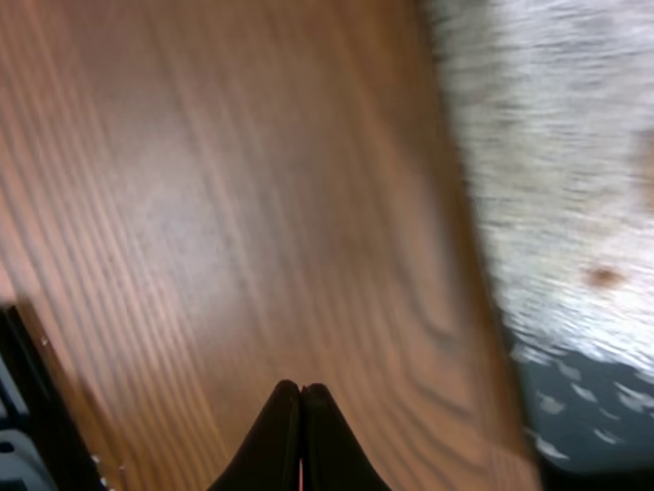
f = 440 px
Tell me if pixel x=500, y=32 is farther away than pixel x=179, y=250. no
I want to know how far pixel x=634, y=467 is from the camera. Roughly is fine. 193mm
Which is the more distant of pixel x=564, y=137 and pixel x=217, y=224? pixel x=217, y=224
